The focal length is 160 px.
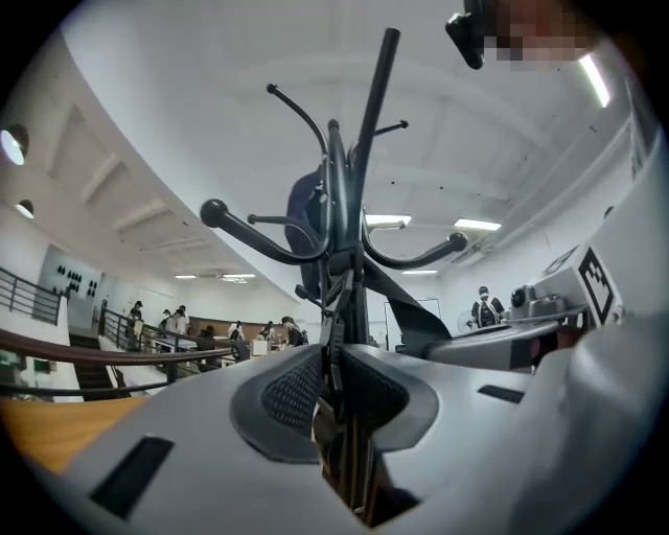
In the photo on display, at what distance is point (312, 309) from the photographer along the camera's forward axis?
486.7 centimetres

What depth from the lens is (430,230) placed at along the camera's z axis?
3341mm

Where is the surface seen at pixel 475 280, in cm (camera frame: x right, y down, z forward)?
(421.3, 38.5, 370.4)

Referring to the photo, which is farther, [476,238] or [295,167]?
[476,238]

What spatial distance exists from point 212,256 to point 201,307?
6.494ft

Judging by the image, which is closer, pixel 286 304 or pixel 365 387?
pixel 365 387

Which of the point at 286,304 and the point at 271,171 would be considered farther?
the point at 286,304

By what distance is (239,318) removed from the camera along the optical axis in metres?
4.43

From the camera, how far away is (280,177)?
7.324ft

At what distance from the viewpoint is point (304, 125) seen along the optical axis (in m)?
1.57

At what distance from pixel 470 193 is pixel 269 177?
373.0 cm

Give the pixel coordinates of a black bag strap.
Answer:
[335,304]

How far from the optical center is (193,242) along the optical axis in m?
3.20

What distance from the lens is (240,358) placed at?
1215mm

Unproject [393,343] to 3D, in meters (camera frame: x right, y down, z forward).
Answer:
(0.964, 1.190, 2.241)

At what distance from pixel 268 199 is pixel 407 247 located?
138.48 inches

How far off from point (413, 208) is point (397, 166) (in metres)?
1.02

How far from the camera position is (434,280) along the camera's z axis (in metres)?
4.80
